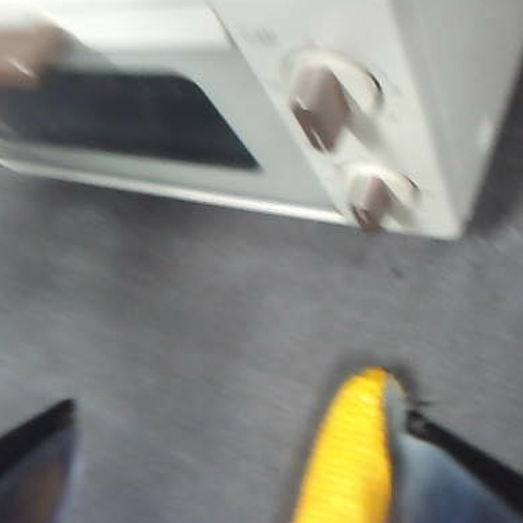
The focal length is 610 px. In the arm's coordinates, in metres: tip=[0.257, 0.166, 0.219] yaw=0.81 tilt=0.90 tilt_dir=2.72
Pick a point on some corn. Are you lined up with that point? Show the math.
Corn: pixel (339, 503)
Where the gripper would land if lowered straight down: (386, 517)
Offset right in the picture: about -0.019 m
Offset up in the picture: about 0.005 m
Picture right, in the arm's axes = (cos(yaw), sin(yaw)) = (cos(0.81), sin(0.81)) = (0.689, 0.724)
Picture up, in the arm's axes = (-sin(yaw), cos(yaw)) = (-0.724, 0.689)
Move = offset right * picture right + offset up * picture up = -0.019 * (0.689, 0.724) + 0.005 * (-0.724, 0.689) = (-0.017, -0.010) m
New position = tip + move = (0.257, 0.166) + (-0.017, -0.010) = (0.240, 0.156) m
Distance to move = sqrt((-0.017)^2 + (-0.010)^2) = 0.01972 m
Lined up (within 0.02 m)? 0.01972 < 0.02, so yes
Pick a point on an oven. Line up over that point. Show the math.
Oven: pixel (197, 54)
Where the gripper would land if lowered straight down: (386, 517)
Offset right in the picture: about -0.030 m
Offset up in the picture: about 0.155 m
Picture right, in the arm's axes = (cos(yaw), sin(yaw)) = (cos(0.81), sin(0.81)) = (0.689, 0.724)
Picture up, in the arm's axes = (-sin(yaw), cos(yaw)) = (-0.724, 0.689)
Move = offset right * picture right + offset up * picture up = -0.030 * (0.689, 0.724) + 0.155 * (-0.724, 0.689) = (-0.133, 0.085) m
New position = tip + move = (0.257, 0.166) + (-0.133, 0.085) = (0.124, 0.251) m
Distance to move = sqrt((-0.133)^2 + 0.085^2) = 0.158 m
Lined up to begin with (within 0.02 m)? 0.158 >= 0.02, so no
